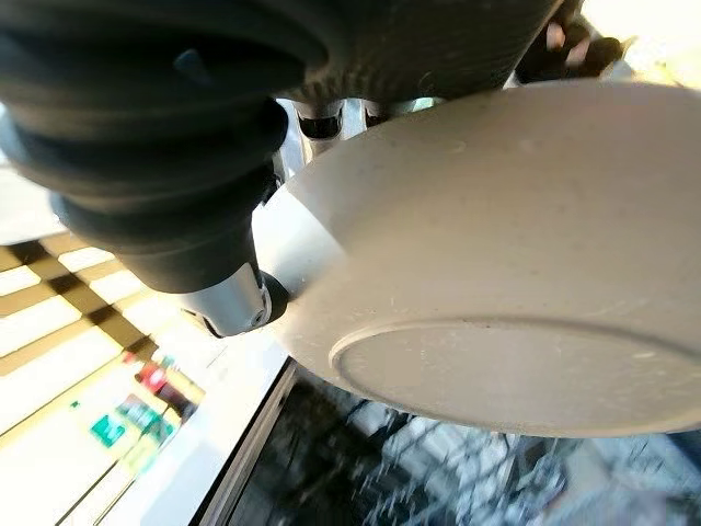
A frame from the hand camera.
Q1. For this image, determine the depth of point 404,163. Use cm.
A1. 7.6 centimeters.

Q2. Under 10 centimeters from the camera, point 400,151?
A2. Yes.

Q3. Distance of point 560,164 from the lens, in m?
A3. 0.066 meters.

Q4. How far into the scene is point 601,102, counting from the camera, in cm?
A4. 6.2 centimeters.

